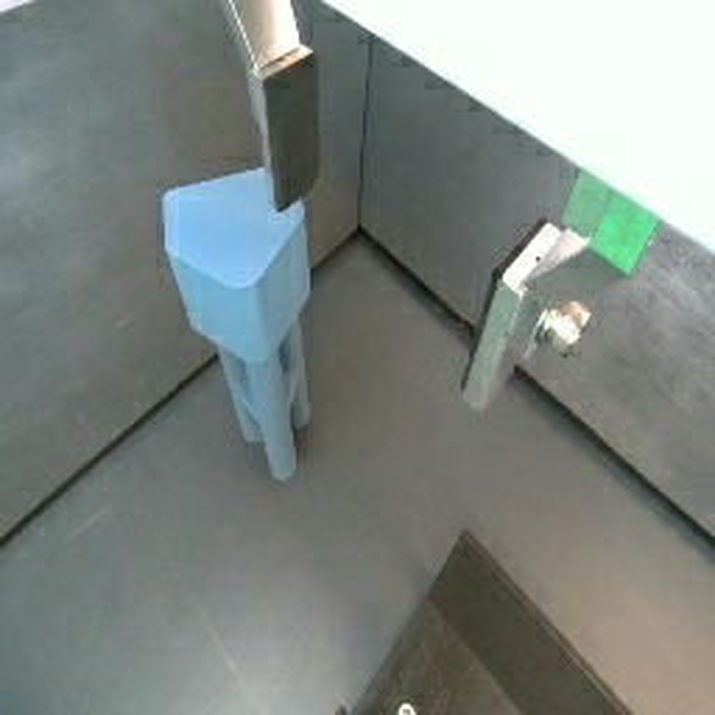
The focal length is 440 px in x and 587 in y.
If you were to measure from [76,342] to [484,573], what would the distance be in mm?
282

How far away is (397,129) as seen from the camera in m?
0.385

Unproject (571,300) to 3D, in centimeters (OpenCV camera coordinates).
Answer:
(5.3, -1.1, 10.3)

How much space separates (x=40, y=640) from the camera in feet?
0.840

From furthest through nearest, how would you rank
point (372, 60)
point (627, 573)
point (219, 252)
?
point (372, 60) > point (627, 573) > point (219, 252)

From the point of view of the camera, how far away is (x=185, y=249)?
191 mm

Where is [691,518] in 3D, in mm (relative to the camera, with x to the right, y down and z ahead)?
(227, 79, 288)

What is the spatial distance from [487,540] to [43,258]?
320mm

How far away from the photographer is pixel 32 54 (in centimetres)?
27.5

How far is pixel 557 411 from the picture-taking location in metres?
0.326

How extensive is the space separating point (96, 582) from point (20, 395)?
0.103 meters

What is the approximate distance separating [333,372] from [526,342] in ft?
0.767

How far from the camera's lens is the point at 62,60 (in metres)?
0.284

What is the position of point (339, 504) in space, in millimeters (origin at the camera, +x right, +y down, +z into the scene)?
(-7, 72, 294)

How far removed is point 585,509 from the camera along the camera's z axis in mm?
291

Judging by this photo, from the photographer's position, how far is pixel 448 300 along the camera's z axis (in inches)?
14.29

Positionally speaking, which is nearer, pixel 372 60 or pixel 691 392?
pixel 691 392

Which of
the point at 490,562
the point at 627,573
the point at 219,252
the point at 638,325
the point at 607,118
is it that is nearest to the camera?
the point at 607,118

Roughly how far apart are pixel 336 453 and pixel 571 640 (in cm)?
16.8

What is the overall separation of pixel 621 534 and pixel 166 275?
342 mm

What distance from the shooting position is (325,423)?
1.058 ft

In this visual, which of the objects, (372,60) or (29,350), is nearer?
(29,350)

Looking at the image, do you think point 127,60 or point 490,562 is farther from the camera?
point 127,60
